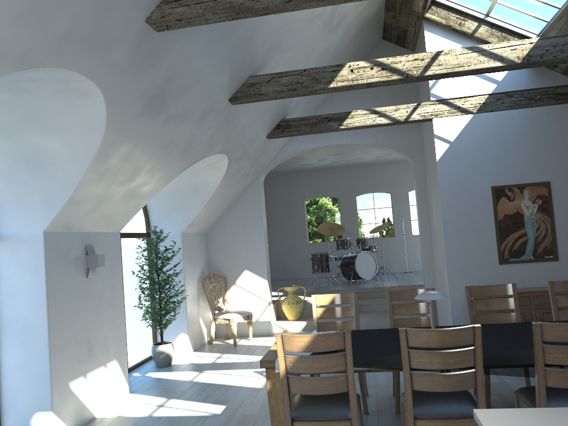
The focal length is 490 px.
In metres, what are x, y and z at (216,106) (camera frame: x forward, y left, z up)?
(5.09, 0.70, 1.10)

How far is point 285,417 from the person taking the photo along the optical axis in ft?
10.1

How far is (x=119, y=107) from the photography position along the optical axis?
3.77 m

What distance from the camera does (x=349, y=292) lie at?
31.5 feet

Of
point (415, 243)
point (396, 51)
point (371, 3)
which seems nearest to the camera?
point (371, 3)

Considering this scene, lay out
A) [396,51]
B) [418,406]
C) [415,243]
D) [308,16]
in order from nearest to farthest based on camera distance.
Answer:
1. [418,406]
2. [308,16]
3. [396,51]
4. [415,243]

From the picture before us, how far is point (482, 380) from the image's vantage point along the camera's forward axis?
2.86 meters

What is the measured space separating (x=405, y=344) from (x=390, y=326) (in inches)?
75.8

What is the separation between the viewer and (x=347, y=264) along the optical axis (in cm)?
1100

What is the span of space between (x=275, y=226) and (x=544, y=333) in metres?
11.0

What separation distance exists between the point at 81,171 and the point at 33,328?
56.1 inches

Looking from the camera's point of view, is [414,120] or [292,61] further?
[414,120]

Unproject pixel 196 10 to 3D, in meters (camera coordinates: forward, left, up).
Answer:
(3.20, 0.57, 1.32)

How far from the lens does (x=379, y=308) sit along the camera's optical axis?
29.4ft

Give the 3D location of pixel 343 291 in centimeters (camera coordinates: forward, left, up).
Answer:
(979, -119, -156)

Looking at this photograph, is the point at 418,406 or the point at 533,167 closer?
the point at 418,406

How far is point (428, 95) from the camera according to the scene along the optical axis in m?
6.96

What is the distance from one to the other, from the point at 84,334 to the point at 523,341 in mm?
3815

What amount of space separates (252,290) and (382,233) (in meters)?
5.84

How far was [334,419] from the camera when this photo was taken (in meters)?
3.06

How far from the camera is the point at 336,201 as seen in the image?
13.5 m

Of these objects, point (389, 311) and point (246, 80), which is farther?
point (246, 80)

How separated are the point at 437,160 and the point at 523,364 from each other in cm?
399
